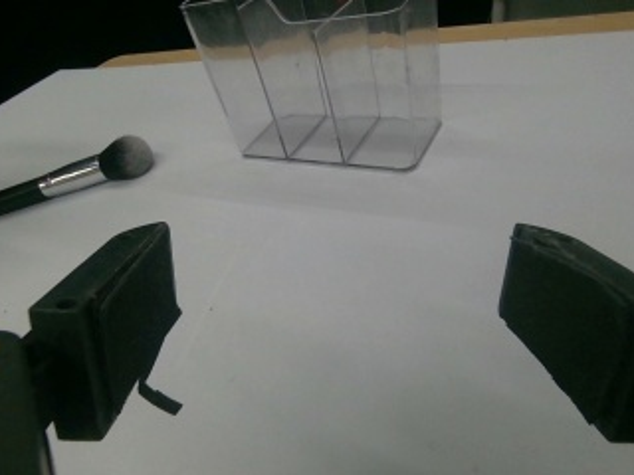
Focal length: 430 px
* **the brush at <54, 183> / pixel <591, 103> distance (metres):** 0.36
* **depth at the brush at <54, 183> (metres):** 0.31
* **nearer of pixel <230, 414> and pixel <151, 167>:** pixel <230, 414>
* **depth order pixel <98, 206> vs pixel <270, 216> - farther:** pixel <98, 206>
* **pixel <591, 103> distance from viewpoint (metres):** 0.25
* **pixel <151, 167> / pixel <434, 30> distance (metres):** 0.22
